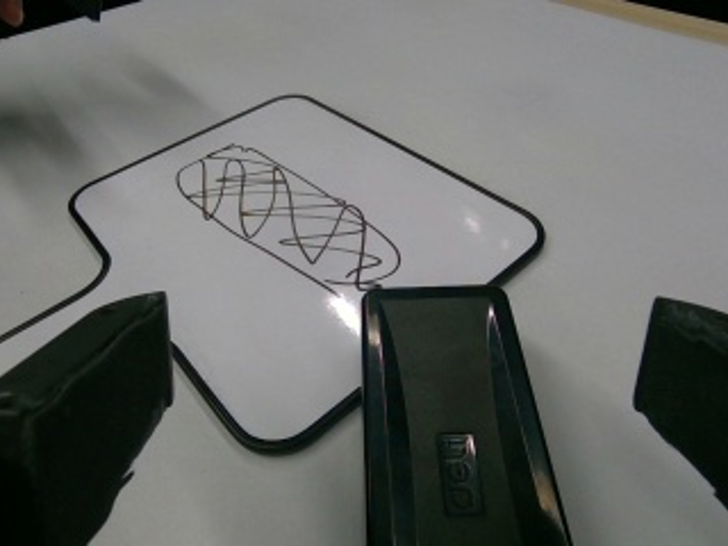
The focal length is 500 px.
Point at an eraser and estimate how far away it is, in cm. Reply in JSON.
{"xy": [456, 419], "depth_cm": 13.6}
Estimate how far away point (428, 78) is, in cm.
34.0
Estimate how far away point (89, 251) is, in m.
0.244
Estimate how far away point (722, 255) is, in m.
0.209
